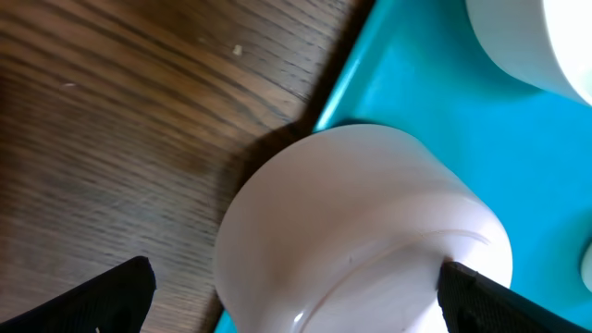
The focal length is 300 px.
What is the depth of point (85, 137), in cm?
11.6
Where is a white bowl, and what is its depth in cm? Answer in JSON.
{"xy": [352, 214], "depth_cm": 8.1}
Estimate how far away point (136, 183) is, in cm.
12.6
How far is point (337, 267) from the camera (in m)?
0.08
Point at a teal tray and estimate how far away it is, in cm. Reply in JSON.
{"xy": [422, 84], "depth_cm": 13.0}
